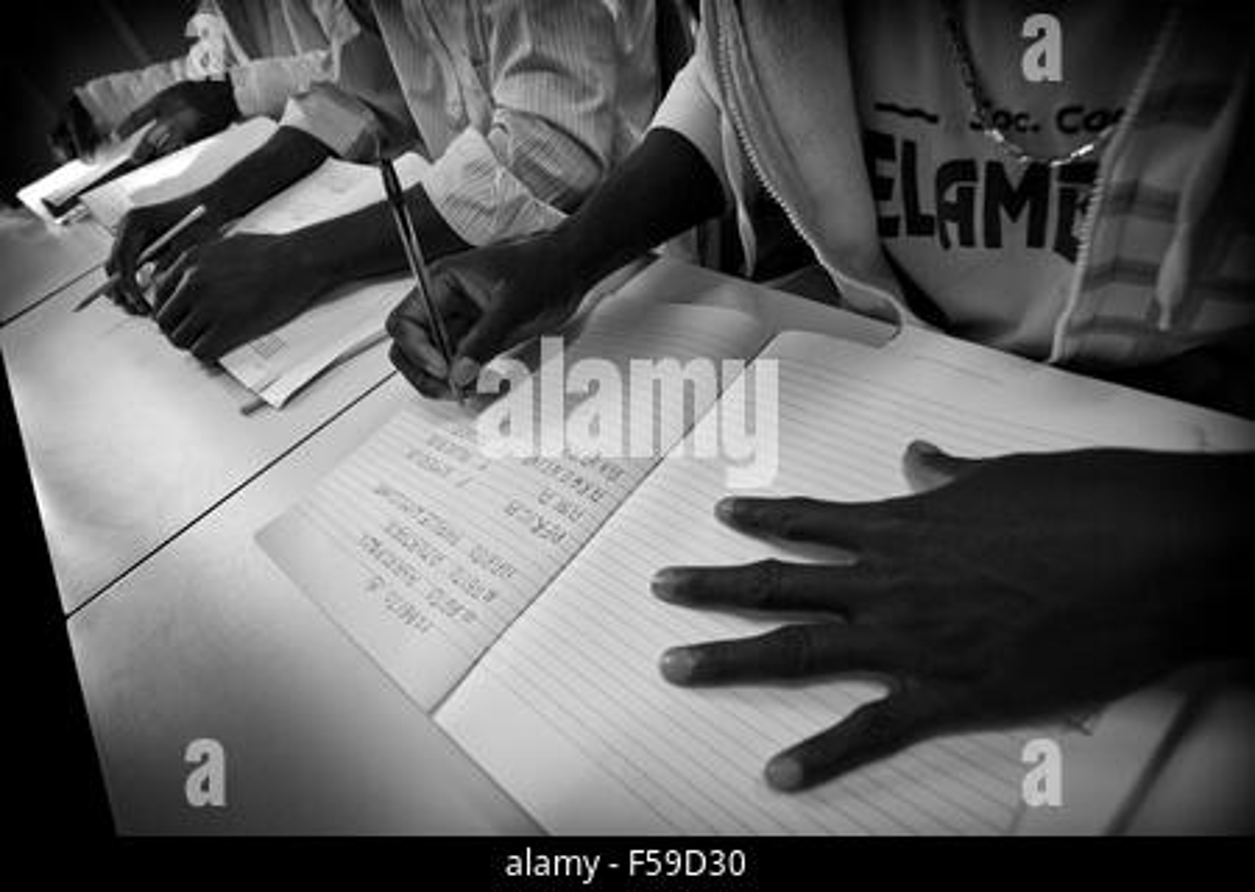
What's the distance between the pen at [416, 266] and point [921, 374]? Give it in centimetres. About 24.3 cm
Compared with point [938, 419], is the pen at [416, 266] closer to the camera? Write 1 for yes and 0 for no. 0
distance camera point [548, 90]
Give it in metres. About 0.518 m
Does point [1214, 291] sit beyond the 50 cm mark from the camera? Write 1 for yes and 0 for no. 0
